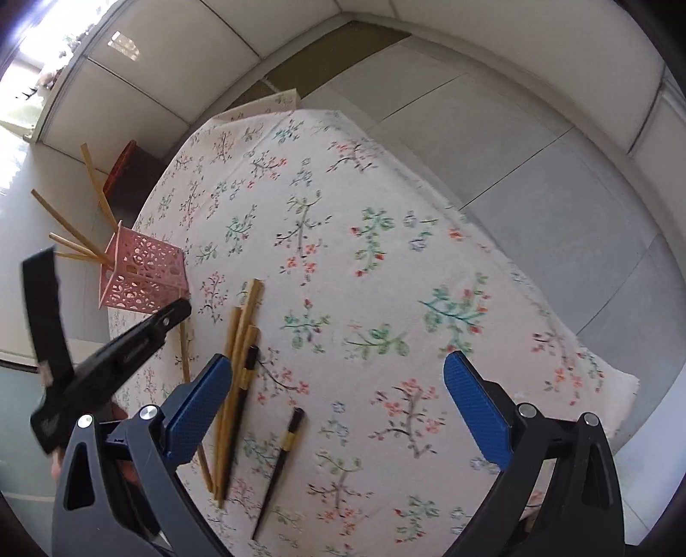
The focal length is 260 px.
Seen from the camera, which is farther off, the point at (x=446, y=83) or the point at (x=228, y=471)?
The point at (x=446, y=83)

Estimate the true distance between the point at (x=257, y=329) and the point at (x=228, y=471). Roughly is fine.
6 inches

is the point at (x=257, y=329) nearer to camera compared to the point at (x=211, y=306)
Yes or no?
Yes

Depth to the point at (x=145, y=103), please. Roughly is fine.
25 inches

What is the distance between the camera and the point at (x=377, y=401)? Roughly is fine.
6 inches

